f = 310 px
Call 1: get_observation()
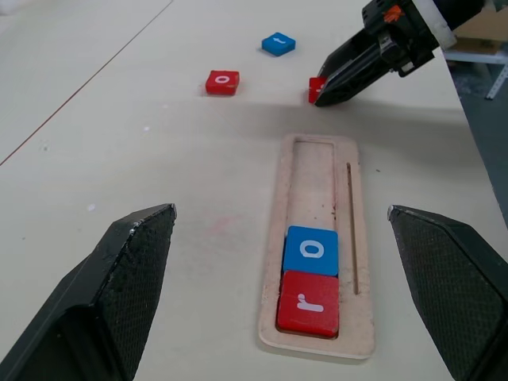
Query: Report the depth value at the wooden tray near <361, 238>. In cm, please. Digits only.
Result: 19.9
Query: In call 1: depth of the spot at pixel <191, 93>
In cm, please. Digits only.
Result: 31.0
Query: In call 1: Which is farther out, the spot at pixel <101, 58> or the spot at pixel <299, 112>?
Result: spot at pixel <101, 58>
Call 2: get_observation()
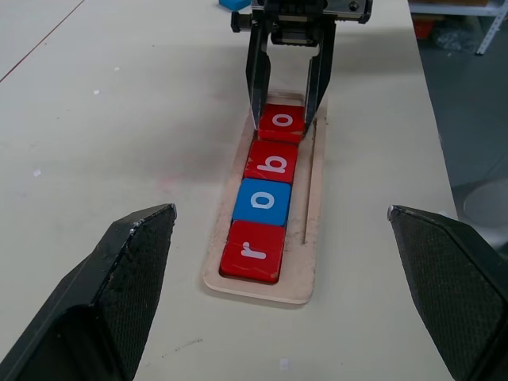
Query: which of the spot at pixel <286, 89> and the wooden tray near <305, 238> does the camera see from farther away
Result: spot at pixel <286, 89>
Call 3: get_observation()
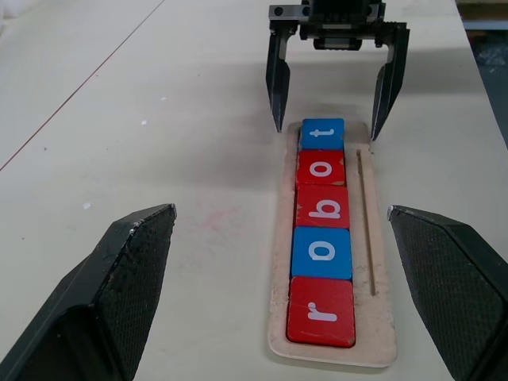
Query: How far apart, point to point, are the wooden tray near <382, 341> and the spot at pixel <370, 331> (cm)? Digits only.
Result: 0.6
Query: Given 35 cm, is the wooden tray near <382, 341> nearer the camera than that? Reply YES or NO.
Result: YES
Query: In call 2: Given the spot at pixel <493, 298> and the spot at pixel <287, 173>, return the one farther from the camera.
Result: spot at pixel <287, 173>
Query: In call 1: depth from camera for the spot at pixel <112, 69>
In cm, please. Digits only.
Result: 34.1
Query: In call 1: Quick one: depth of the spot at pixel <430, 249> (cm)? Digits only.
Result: 8.0
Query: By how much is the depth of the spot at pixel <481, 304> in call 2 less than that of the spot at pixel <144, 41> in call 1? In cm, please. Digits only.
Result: 32.3
